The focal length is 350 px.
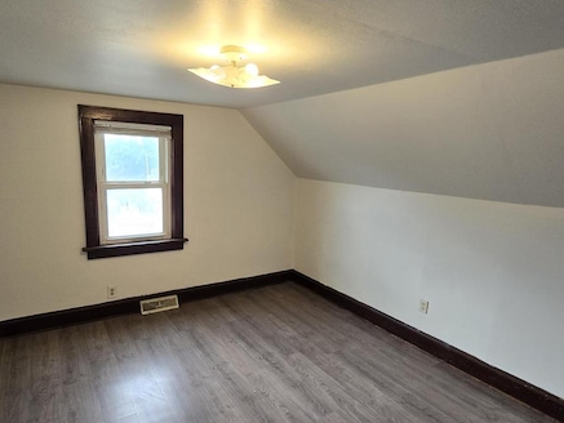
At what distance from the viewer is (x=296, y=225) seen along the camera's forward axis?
4.36 metres

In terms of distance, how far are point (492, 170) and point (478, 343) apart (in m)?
1.28

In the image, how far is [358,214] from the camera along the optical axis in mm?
3580

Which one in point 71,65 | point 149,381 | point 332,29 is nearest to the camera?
point 332,29

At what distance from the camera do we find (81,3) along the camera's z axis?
3.83 feet

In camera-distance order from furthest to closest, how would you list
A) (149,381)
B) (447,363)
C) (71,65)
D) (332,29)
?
(447,363) → (149,381) → (71,65) → (332,29)

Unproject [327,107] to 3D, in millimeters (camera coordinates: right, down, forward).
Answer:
(318, -768, 2737)

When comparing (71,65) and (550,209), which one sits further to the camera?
(550,209)

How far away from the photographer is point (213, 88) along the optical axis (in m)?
2.55

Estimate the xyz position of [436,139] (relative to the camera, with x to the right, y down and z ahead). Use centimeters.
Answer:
(96, -44, 239)

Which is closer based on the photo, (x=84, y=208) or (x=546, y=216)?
(x=546, y=216)

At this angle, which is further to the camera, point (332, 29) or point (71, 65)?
point (71, 65)

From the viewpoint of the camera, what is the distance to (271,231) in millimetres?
4157

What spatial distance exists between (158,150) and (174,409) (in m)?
2.23

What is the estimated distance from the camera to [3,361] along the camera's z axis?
2.32 m

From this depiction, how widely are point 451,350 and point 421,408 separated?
0.70 metres

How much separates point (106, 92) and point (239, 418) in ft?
8.52

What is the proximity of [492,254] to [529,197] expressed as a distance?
469 mm

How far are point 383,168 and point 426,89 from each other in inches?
39.6

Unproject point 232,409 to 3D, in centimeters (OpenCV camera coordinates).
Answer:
(-31, 124, 211)

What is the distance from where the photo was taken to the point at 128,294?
10.5 feet

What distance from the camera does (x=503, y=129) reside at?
2031 mm

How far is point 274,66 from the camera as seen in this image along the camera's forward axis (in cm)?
196
